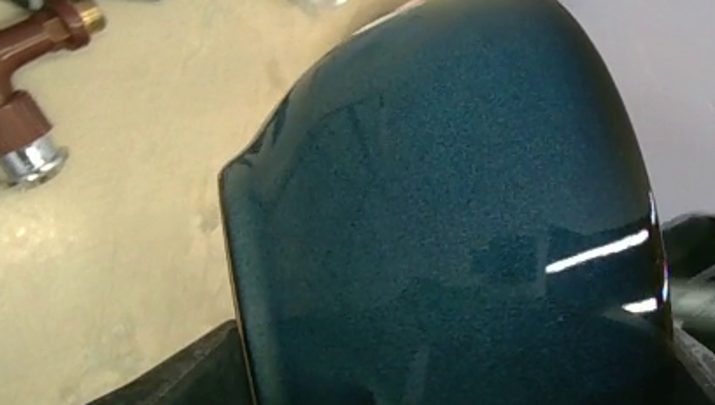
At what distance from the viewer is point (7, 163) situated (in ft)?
1.31

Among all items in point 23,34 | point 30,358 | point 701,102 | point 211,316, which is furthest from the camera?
point 701,102

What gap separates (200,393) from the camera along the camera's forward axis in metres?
0.12

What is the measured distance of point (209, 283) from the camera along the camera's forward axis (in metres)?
0.54

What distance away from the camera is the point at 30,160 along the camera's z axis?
40.2cm

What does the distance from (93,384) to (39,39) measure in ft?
0.69

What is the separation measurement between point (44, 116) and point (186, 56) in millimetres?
112

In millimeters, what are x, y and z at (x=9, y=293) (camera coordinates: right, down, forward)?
(-183, 49, 446)

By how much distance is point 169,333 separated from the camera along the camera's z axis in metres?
0.53

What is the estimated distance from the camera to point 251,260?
5.08 inches

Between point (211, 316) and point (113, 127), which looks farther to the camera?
point (211, 316)

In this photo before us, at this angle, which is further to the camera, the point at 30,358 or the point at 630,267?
the point at 30,358

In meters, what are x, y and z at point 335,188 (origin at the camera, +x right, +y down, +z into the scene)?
(-0.003, -0.002, 0.123)

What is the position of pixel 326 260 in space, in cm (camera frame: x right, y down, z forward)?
(-0.4, 0.9, 12.2)

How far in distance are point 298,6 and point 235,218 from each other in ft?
1.45

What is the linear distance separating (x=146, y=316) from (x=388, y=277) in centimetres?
42.2

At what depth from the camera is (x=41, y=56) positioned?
43.3 centimetres

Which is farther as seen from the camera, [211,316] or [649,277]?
[211,316]

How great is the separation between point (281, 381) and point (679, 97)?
0.76m

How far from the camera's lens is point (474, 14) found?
131mm

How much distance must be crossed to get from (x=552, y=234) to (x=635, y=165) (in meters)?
0.02

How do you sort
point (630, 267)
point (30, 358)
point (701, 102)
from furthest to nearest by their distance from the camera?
point (701, 102), point (30, 358), point (630, 267)

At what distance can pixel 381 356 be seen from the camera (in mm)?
119
